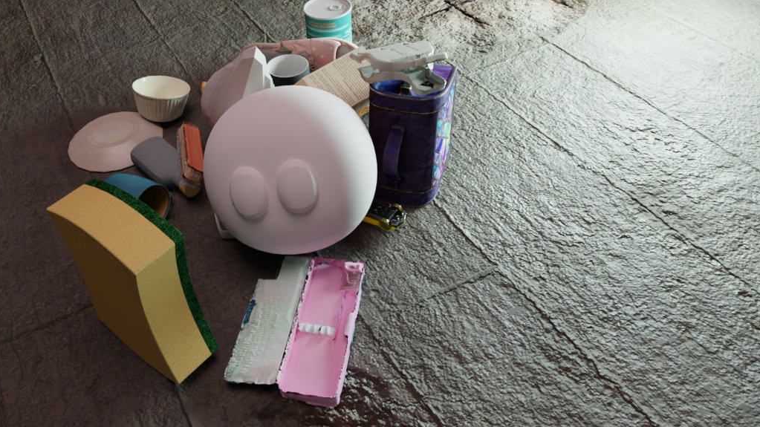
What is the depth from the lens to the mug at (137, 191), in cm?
117.7
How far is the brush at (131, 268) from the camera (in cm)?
91.1
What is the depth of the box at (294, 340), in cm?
96.6
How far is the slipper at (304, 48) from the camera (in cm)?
142.0
